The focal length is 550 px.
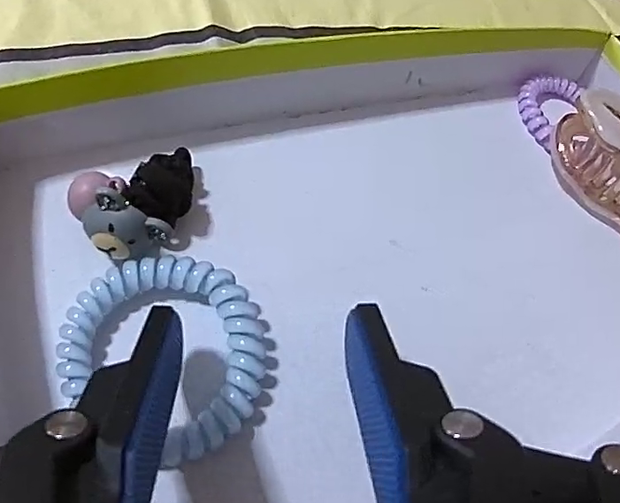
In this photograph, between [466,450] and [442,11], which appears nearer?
[466,450]

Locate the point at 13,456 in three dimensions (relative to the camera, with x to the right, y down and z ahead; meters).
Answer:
(-0.042, 0.032, 0.068)

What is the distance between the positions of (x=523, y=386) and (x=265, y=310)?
0.267 ft

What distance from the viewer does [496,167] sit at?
19.7 centimetres

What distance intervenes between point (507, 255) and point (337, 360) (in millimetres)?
73

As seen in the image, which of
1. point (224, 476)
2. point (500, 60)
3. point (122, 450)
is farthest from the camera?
point (500, 60)

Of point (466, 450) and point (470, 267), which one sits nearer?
point (466, 450)

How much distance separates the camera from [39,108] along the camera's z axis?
13.8 centimetres

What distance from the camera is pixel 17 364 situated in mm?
121

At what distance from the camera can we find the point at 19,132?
140 mm

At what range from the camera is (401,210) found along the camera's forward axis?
176 millimetres

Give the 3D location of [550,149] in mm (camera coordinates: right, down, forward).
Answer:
(100, -39, 207)

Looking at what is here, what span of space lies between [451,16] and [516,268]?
0.144 meters

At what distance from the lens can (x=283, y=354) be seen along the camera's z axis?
0.143 metres

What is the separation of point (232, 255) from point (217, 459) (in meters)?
0.058

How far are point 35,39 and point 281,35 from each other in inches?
4.00

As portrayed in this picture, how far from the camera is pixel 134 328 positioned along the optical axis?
0.136m

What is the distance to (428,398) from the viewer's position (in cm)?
9.2

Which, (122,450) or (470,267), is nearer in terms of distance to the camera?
(122,450)

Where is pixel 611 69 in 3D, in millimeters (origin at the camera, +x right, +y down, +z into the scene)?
(150, -83, 226)

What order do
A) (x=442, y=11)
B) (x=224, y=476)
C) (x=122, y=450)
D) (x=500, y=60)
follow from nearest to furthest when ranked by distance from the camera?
(x=122, y=450) → (x=224, y=476) → (x=500, y=60) → (x=442, y=11)

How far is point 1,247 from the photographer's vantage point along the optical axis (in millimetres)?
135
